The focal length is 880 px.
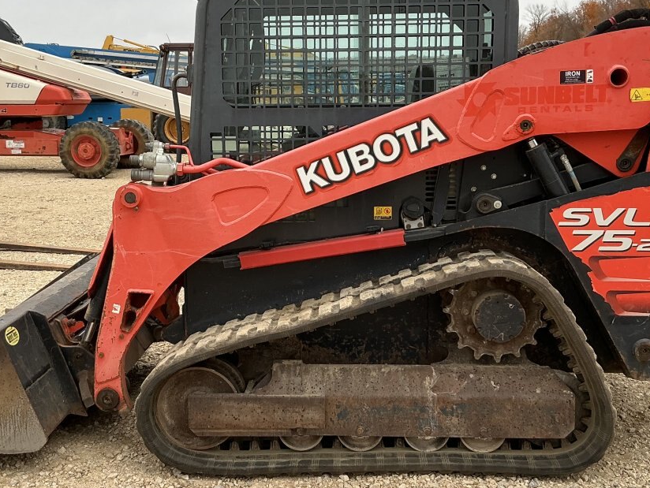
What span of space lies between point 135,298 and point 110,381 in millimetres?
388

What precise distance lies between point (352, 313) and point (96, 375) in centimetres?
121

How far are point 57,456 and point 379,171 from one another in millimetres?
1959

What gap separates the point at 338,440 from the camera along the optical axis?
3.89 metres

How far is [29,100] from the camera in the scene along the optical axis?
50.5 ft

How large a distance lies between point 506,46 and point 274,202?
4.06ft

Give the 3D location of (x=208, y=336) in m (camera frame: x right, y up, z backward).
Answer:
(-0.51, -0.40, -3.86)

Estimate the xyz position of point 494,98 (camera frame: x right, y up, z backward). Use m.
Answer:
(0.70, 0.60, -3.65)

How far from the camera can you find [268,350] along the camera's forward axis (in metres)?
4.11

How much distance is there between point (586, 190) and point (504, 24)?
0.82 meters

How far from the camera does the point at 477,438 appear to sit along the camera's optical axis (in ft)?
12.4

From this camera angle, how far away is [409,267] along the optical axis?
4.01 m

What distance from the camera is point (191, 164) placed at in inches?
160

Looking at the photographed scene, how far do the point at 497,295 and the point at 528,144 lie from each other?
662 millimetres

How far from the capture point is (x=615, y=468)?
3.89 m

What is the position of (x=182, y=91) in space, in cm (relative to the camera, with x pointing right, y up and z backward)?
(-254, 273, -1573)

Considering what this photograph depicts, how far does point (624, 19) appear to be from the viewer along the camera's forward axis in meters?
3.79

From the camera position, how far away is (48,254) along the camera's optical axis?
867cm
